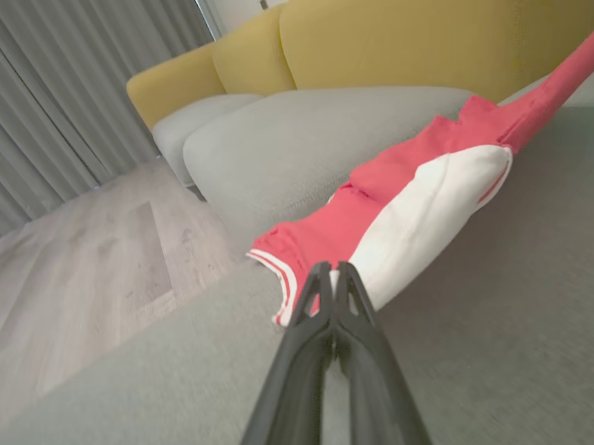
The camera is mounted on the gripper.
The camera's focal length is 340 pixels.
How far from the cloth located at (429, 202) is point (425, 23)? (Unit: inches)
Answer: ~32.7 in.
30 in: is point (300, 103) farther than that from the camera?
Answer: Yes.
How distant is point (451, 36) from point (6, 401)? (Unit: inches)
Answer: ~60.5 in.
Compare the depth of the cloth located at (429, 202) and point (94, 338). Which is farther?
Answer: Point (94, 338).
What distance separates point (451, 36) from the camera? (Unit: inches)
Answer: ~28.8 in.
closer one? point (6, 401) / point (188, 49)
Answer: Point (6, 401).
